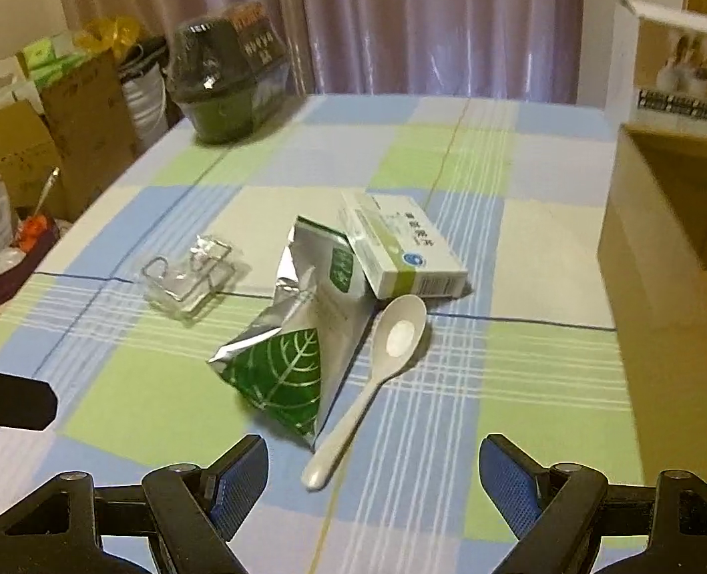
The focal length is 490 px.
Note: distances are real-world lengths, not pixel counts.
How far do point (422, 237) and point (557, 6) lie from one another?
4.072 ft

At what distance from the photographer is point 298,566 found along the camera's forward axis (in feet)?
0.774

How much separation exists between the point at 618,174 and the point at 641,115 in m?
0.250

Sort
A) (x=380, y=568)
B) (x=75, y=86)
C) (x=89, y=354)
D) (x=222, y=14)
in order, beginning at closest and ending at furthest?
1. (x=380, y=568)
2. (x=89, y=354)
3. (x=222, y=14)
4. (x=75, y=86)

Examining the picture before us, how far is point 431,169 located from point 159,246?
11.85 inches

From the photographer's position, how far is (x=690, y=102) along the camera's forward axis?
0.461m

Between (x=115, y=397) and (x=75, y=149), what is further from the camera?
(x=75, y=149)

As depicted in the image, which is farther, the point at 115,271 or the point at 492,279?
the point at 115,271

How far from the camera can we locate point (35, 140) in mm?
1012

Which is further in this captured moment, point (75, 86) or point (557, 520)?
point (75, 86)

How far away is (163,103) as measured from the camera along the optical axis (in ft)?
4.965

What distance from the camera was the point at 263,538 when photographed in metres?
0.251

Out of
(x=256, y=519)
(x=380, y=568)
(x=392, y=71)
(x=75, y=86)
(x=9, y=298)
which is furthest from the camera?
(x=392, y=71)

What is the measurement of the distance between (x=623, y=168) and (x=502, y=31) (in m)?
1.239

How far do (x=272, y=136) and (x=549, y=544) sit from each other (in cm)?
64.9

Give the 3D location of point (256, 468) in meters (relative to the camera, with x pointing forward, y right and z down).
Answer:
(0.119, -0.025, 0.046)

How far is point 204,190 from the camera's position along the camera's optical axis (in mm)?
561

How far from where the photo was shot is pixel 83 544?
0.193 feet

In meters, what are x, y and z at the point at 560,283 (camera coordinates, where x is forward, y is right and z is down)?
(0.382, 0.167, -0.005)

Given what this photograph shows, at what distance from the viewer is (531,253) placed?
1.354 ft

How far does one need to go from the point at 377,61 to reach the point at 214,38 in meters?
1.036

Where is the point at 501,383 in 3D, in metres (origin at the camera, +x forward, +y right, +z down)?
(0.316, 0.097, 0.063)

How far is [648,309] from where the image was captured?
0.858 ft
